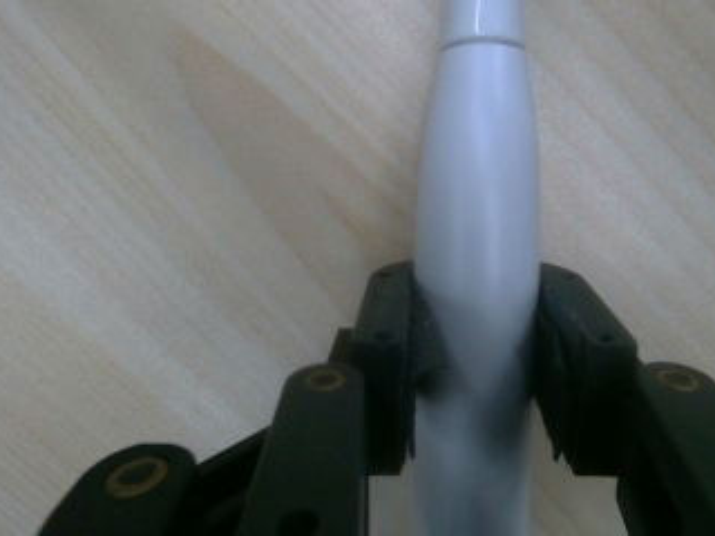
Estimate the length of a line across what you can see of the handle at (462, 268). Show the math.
Real span: about 2.3 cm
Edge pixels: (414, 268), (539, 268)
Span in pixels = 539 - 414 = 125 px
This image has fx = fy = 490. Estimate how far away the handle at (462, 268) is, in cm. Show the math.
Depth = focal length * real span / span in pixels = 490 * 2.3 / 125 = 9.0 cm
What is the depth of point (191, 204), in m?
0.111
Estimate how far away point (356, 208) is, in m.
0.112
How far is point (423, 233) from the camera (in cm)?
8.8
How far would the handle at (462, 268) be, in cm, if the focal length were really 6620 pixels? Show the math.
Depth = focal length * real span / span in pixels = 6620 * 2.3 / 125 = 121.8 cm
